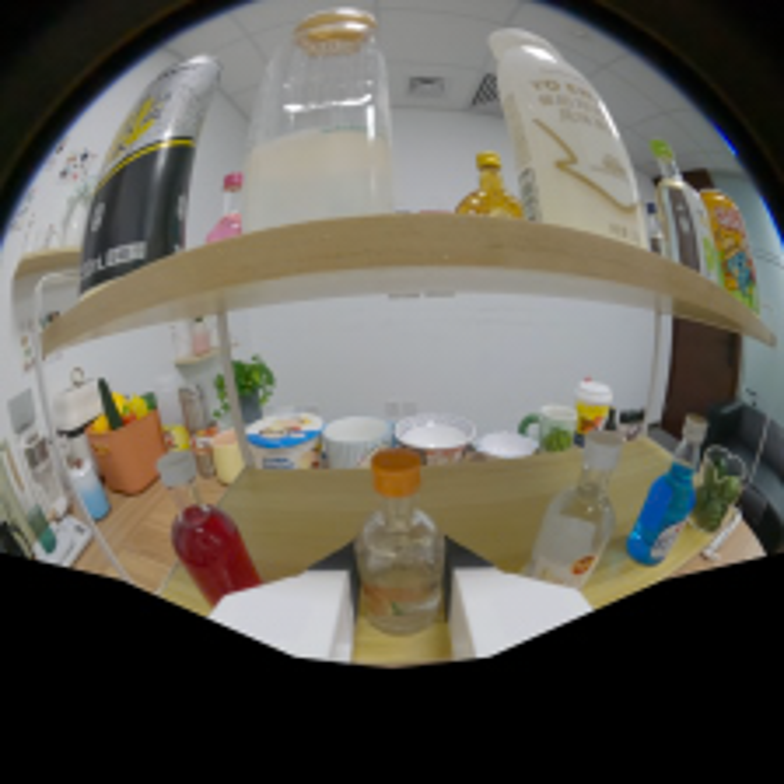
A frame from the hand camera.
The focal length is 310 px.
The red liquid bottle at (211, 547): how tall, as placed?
about 97 millimeters

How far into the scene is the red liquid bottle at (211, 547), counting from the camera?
about 107 millimeters

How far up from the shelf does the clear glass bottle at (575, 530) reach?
about 98 millimeters

